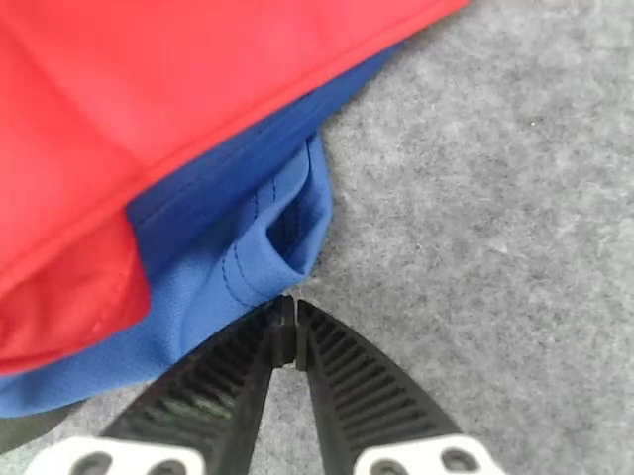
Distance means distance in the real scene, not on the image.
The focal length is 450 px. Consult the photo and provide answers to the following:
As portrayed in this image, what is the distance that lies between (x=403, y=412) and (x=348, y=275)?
0.056m

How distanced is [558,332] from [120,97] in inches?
5.74

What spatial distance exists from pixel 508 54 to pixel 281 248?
9.2 centimetres

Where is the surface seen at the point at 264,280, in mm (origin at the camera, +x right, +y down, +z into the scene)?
(-17, 12, 125)

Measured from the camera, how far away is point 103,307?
12.9cm

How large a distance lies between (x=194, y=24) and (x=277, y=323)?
94 millimetres

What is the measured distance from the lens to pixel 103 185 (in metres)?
0.126

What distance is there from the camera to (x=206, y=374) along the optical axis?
92 mm

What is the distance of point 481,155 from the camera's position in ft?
0.448

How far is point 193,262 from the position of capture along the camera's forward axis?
0.139m

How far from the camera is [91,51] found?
0.132m

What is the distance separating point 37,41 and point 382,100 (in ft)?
0.340

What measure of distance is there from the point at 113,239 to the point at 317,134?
2.67 inches

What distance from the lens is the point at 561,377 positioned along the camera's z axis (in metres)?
0.130

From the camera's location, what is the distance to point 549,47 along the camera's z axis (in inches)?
5.46

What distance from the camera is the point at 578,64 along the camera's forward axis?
13.8 cm

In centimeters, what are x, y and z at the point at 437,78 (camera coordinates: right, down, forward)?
(3.5, -5.0, 13.9)

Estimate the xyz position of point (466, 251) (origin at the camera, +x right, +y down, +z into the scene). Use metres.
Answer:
(0.042, 0.004, 0.134)
